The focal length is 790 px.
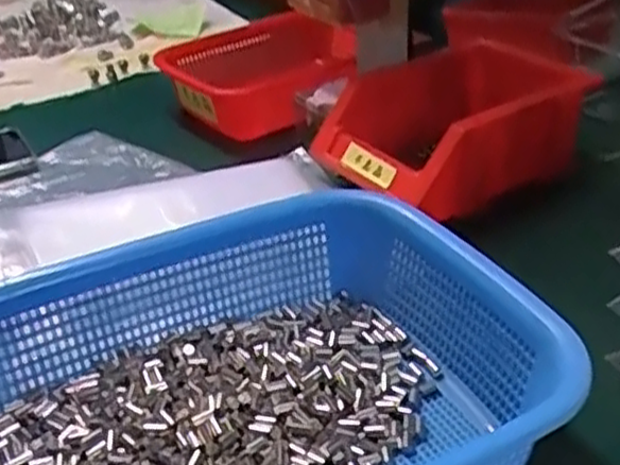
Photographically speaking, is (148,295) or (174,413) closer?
(174,413)

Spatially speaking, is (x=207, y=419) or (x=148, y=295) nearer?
(x=207, y=419)

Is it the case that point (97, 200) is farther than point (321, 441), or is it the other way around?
point (97, 200)

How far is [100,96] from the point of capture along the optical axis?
0.824 meters

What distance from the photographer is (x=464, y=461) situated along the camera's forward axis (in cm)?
28.7

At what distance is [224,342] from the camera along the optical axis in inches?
17.04

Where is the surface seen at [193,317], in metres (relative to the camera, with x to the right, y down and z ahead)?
(-0.065, 0.048, 0.443)

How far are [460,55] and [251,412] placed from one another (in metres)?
0.362

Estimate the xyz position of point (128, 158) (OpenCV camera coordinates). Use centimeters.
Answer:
(-14.9, -6.1, 65.3)

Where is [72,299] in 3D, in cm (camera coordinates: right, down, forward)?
(-12.1, 3.4, 40.4)

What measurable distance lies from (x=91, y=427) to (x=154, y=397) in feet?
0.106

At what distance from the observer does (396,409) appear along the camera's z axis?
399mm

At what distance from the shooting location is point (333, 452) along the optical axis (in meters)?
0.372

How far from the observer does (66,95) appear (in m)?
0.785

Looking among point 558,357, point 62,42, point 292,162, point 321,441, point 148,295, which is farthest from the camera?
point 62,42

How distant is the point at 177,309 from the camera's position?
0.437 metres

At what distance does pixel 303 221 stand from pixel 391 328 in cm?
8.0

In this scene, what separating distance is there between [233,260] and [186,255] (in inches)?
1.02

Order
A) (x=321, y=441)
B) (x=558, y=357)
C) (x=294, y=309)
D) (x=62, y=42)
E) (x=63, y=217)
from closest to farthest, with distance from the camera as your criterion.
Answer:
(x=558, y=357) → (x=321, y=441) → (x=294, y=309) → (x=63, y=217) → (x=62, y=42)

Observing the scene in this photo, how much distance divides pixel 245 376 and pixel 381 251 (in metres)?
0.106

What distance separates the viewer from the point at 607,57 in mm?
720

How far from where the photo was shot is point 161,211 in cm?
58.4

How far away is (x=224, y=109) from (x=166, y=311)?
27.0 centimetres
